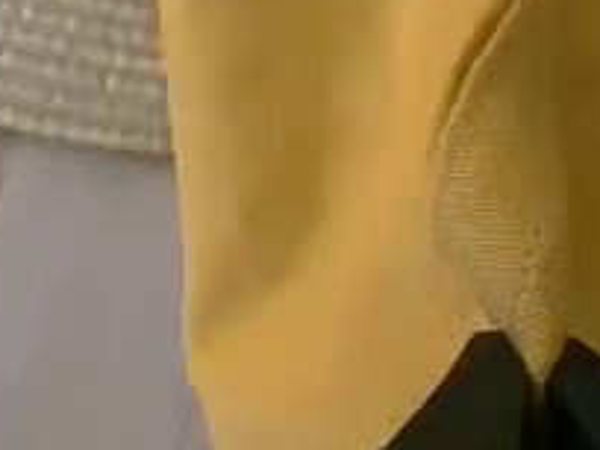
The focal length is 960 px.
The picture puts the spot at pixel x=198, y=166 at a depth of 0.173 m.
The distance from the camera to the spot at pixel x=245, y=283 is 0.169 m.
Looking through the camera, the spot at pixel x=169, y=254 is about 0.189 m away.
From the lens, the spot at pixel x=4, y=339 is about 0.185 m away.
